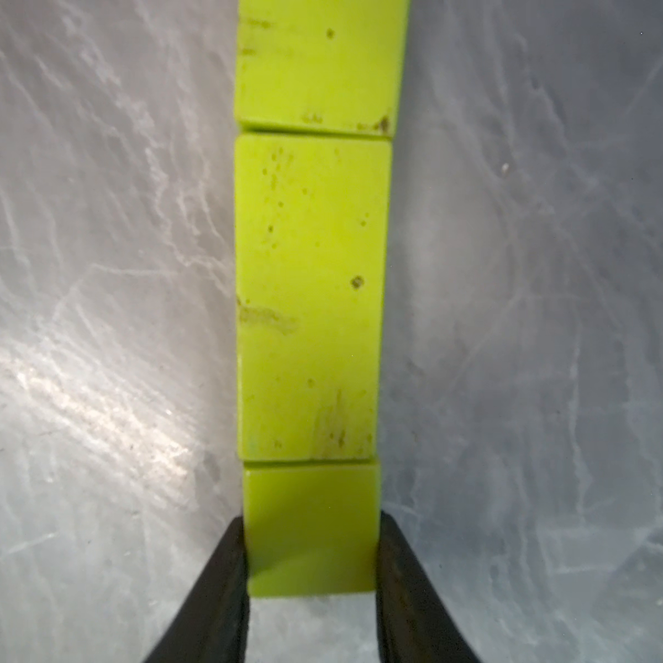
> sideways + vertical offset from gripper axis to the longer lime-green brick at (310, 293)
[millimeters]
left: 1mm; up: 60mm
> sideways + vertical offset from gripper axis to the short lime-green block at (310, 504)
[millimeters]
left: 1mm; up: 19mm
